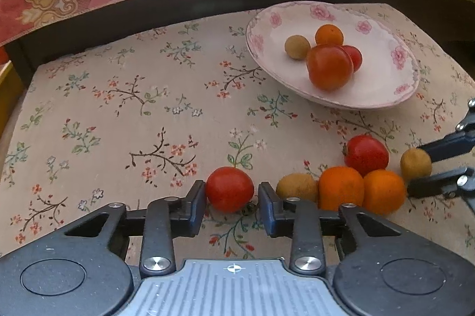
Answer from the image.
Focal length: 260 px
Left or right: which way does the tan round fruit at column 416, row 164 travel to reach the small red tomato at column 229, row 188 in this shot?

left

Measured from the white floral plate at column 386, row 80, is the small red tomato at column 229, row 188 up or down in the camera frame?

down

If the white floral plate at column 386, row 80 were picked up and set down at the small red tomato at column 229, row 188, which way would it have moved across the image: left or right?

left

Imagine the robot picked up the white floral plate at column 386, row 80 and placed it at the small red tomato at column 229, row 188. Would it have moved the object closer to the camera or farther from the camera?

closer

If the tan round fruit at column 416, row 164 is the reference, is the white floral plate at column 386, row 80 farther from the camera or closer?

farther

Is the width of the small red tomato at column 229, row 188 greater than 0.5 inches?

yes

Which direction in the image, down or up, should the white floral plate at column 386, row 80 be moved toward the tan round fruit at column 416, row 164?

down

